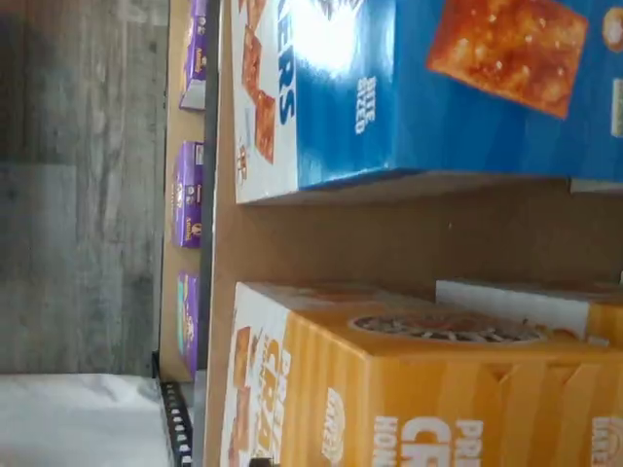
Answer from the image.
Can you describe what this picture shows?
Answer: It is a sideways view of cracker and pretzel boxes on brown shelving, with small purple boxes farther back and a grey wood-look floor at the left.
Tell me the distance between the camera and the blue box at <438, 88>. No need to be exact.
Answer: ~5 inches
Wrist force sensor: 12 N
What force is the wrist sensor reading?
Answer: 12 N
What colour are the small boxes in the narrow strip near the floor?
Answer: Mostly purple.
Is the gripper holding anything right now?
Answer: Nothing that can be seen.
